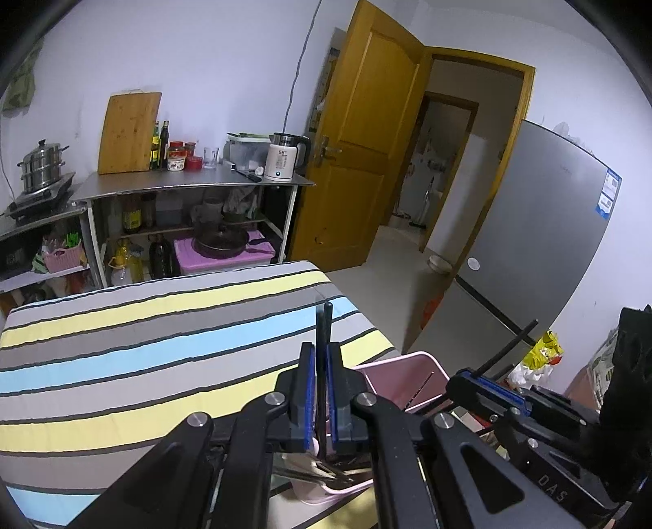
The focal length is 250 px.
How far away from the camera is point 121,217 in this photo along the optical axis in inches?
37.66

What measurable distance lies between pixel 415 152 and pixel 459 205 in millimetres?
1154

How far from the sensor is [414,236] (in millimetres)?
3363

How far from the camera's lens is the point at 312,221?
1.532 m

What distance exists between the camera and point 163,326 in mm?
335

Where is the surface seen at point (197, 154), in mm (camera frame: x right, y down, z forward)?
(-710, -738, 1152)

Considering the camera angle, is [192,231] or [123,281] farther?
[192,231]

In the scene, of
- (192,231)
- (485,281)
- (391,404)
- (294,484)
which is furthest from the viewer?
(192,231)

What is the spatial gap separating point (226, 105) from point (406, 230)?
3016 millimetres

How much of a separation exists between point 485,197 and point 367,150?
1614mm

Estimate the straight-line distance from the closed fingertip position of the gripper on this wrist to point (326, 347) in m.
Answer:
0.020

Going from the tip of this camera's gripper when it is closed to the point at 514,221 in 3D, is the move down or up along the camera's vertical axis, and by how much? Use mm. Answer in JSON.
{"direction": "up", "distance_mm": 279}

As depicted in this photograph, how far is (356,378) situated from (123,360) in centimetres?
35.1

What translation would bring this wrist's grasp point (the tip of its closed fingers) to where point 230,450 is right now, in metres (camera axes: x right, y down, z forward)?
(-0.024, 0.009, -0.078)

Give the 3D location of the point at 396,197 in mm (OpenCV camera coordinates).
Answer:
(1011, -1182, 3176)

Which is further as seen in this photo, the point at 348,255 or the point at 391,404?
the point at 348,255

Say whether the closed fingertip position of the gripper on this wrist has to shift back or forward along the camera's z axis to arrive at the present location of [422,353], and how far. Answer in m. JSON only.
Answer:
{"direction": "forward", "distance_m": 0.109}

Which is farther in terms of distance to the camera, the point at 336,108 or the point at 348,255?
the point at 348,255

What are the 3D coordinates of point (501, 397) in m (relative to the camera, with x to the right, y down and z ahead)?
(0.100, 0.064, 0.103)

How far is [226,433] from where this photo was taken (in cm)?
6.0

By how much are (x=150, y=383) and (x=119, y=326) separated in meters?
0.127

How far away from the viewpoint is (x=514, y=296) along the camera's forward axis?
0.785m

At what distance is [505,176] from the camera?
2.359 feet

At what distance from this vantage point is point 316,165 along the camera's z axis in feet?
4.231

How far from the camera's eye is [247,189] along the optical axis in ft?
4.239

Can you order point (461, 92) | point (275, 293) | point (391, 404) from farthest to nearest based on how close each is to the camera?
1. point (461, 92)
2. point (275, 293)
3. point (391, 404)

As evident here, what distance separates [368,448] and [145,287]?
0.478 metres
